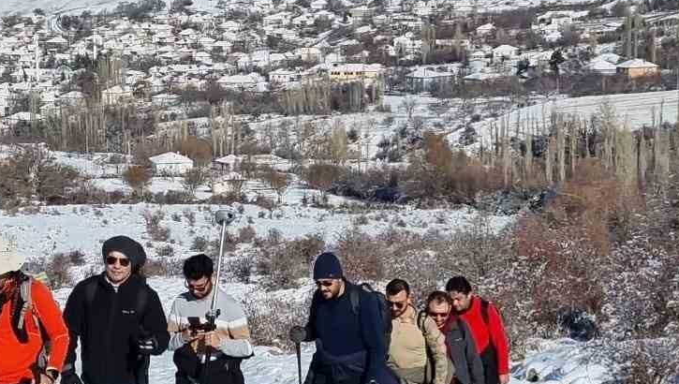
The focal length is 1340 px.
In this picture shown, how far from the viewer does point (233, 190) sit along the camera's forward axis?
41140 millimetres

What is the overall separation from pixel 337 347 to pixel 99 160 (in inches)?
1593

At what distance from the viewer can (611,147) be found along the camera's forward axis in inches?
1668

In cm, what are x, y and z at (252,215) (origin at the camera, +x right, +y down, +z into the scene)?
(-230, 63, 3530)

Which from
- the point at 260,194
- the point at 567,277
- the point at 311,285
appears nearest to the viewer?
the point at 567,277

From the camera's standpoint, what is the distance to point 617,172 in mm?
36162

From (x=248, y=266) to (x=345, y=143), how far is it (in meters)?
25.1

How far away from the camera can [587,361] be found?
14071 mm

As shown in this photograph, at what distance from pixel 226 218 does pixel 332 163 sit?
39.1 metres

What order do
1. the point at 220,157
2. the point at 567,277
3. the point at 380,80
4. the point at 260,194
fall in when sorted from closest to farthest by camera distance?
1. the point at 567,277
2. the point at 260,194
3. the point at 220,157
4. the point at 380,80

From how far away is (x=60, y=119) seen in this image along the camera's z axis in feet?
202

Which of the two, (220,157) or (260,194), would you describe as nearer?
(260,194)

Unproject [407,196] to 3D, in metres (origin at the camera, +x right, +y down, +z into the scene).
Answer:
(2.12, 0.14, 42.09)

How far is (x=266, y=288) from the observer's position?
23.9m

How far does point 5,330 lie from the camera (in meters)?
7.11

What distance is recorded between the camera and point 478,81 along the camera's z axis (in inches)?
2697

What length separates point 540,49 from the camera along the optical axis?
77.1 metres

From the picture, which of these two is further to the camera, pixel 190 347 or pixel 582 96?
pixel 582 96

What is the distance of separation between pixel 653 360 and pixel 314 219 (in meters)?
23.2

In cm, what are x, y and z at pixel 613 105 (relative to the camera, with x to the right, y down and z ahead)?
(1084, -342, 5418)

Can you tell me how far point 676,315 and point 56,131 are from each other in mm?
47480

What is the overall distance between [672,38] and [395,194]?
1374 inches

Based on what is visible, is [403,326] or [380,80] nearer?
[403,326]
